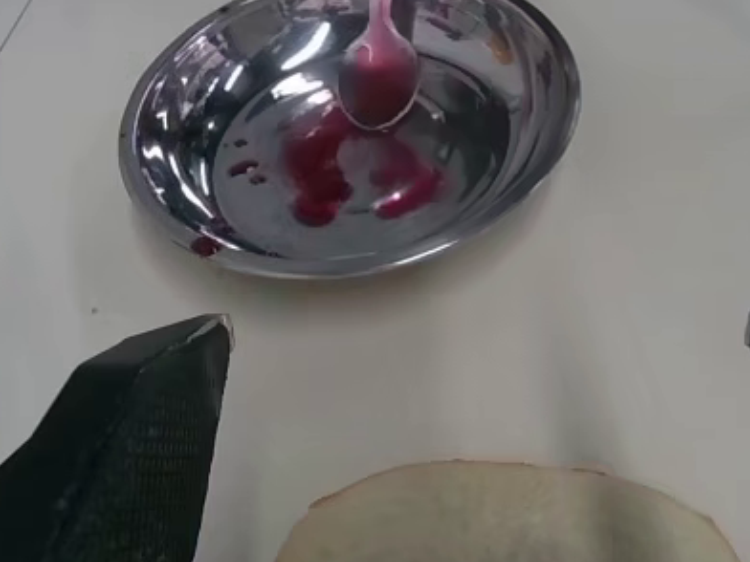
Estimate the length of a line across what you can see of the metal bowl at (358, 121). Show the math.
Real size ≈ 13.6 cm
Endpoints: (120, 129), (577, 115)
Size in the image = √((577 - 120)² + (129 - 115)²) = 457 px
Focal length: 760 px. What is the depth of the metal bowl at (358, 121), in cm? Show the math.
Depth = focal length · real size / size in the image = 760 · 13.6 / 457 = 22.6 cm
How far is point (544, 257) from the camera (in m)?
0.21
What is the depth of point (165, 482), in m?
0.08
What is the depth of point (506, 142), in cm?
23.1
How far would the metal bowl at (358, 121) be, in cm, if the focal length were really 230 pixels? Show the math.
Depth = focal length · real size / size in the image = 230 · 13.6 / 457 = 6.8 cm
